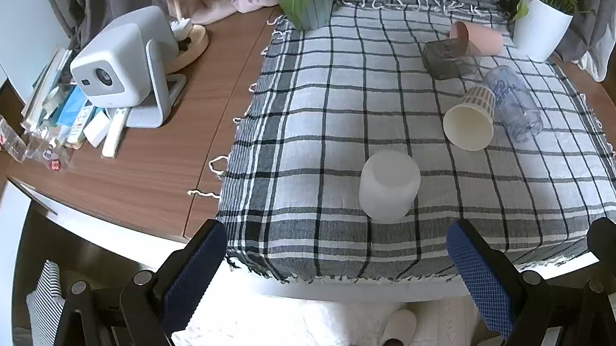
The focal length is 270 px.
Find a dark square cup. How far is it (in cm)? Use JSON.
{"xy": [450, 59], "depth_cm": 40.9}
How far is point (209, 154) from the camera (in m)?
0.372
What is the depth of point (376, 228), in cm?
29.8
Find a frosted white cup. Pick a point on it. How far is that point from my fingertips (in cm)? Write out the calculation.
Where the fingertips would meet: at (336, 215), depth: about 13.1 cm
Frosted white cup: at (389, 186), depth: about 26.1 cm
Ahead = object depth - fingertip depth = 26.1 - 13.1 = 13.0 cm
Right of the fingertips: about 5.2 cm
Down from the fingertips: about 0.6 cm
Straight-line distance = sqrt(ahead^2 + right^2 + down^2) = sqrt(13.0^2 + 5.2^2 + 0.6^2) = 14.0 cm
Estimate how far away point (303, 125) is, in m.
0.391
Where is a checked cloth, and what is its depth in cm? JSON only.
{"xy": [340, 93], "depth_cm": 42.9}
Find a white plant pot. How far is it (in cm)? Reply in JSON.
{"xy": [541, 28], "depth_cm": 43.0}
